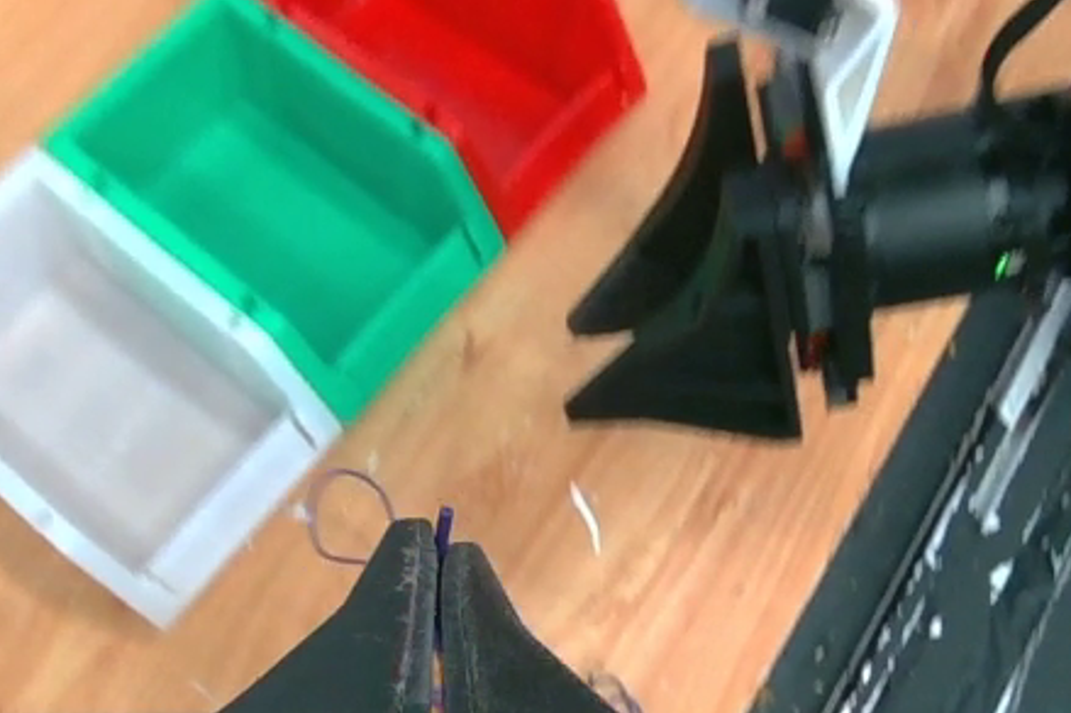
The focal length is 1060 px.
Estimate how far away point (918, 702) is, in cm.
49.5
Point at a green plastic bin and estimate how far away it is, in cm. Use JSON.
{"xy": [247, 152], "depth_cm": 55.5}
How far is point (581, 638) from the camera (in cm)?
49.5
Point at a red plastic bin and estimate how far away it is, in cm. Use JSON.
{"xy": [442, 1], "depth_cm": 58.1}
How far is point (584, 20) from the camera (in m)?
0.528
